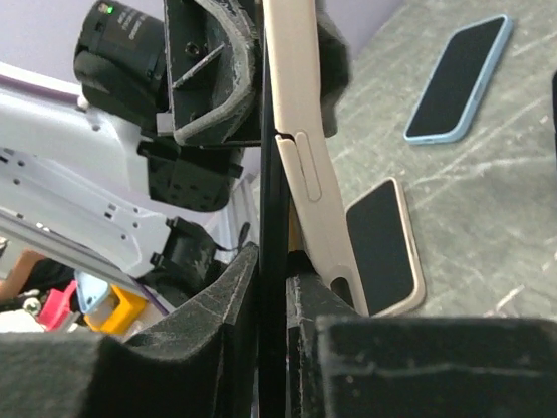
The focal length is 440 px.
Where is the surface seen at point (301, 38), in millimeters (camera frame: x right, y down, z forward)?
(6, -45, 114)

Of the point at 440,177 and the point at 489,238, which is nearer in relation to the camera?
the point at 489,238

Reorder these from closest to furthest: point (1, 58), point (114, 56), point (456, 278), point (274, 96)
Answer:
point (274, 96), point (114, 56), point (456, 278), point (1, 58)

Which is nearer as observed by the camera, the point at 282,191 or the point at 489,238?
the point at 282,191

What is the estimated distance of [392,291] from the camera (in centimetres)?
36.9

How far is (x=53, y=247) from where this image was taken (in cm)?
64.2

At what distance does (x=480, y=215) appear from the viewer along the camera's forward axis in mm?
349

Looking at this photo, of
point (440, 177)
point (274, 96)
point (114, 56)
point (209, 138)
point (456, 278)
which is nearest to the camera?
point (274, 96)

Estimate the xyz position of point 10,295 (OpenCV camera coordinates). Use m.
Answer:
(-0.812, 0.263, 1.340)

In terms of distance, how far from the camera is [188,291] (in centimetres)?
49.1

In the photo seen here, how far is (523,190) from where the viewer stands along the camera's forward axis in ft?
1.08

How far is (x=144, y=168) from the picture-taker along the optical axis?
1.068ft

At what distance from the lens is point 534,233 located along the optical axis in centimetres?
30.4

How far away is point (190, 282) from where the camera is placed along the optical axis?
1.604 feet

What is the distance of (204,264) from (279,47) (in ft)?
1.37

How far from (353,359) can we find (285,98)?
3.56 inches

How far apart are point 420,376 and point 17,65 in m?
0.77

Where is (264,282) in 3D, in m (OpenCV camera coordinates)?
(-0.004, 0.020, 0.120)

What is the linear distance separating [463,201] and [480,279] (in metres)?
0.08

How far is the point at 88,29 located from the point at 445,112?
1.081ft

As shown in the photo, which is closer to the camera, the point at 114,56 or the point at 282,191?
the point at 282,191

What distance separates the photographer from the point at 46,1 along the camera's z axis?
61.4 cm

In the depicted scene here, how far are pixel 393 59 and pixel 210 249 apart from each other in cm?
35.9
